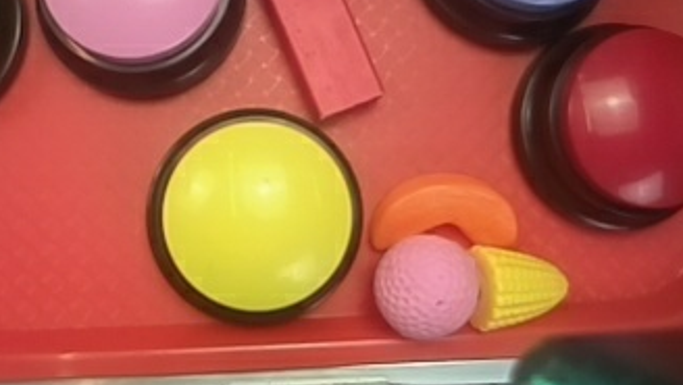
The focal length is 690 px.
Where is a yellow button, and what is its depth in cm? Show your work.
Position in the image: (255, 209)
Endpoints: (150, 217), (359, 217)
Apparent size = 359 − 150 = 209 px
Physical size ≈ 7.9 cm
Distance from the camera = focal length × physical size ÷ apparent size = 690 × 7.9 ÷ 209 = 26.1 cm
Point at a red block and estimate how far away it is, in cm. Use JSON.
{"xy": [313, 7], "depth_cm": 27.5}
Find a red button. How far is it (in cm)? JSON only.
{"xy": [640, 121], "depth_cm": 25.9}
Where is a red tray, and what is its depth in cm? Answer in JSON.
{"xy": [36, 296], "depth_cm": 28.4}
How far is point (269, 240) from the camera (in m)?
0.251
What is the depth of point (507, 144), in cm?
28.8
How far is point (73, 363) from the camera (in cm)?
27.2
